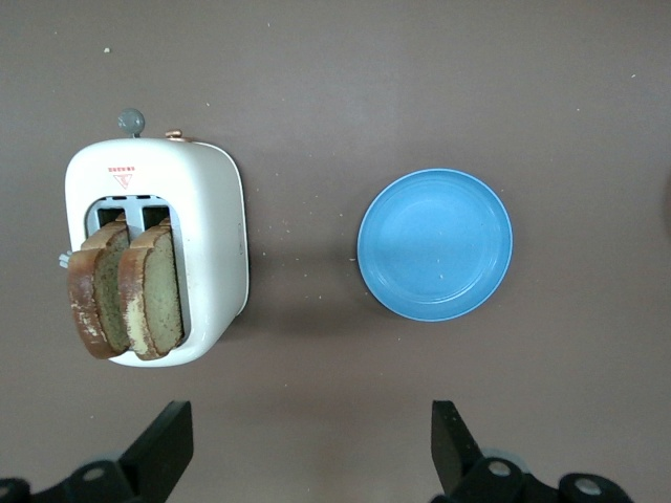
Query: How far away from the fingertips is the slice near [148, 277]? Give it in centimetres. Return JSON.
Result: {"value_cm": 22.0}
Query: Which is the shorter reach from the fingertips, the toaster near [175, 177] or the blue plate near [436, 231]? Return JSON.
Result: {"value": "toaster"}
